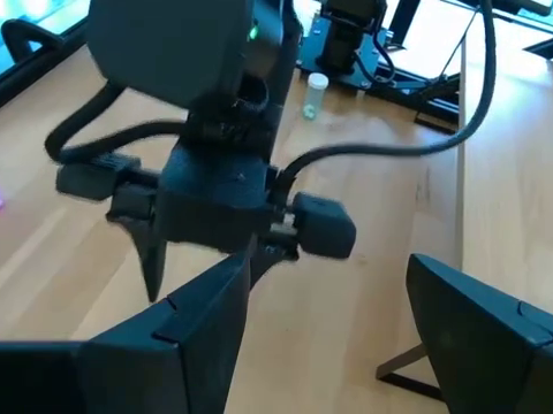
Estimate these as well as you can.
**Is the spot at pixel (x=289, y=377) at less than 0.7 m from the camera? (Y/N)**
Y

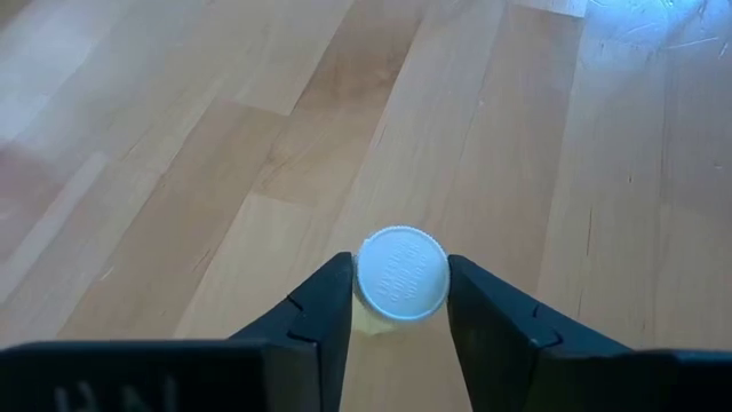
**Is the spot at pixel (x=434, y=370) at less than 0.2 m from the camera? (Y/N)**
Y

